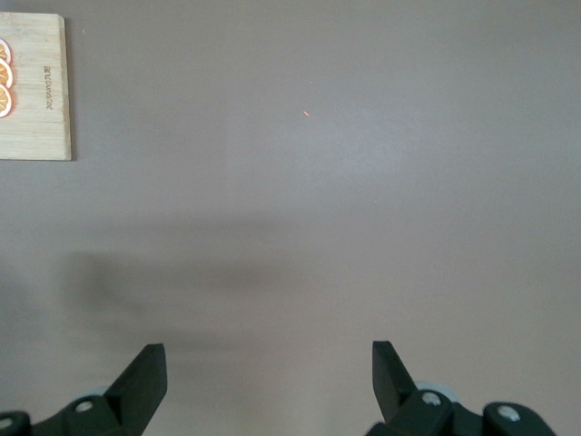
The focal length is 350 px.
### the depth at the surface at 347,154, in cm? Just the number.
61.1

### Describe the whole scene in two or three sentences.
The photo looks at a mostly empty, smooth grey surface with soft reflections and a tiny orange speck on it. Part of a pale wooden board with orange slice designs shows at the upper left. Two black gripper fingers reach in from the bottom edge.

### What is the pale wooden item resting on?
A smooth grey surface

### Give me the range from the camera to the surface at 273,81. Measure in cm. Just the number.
59.7

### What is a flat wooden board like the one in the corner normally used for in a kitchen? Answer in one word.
Cutting

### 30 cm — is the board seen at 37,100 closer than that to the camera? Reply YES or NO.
NO

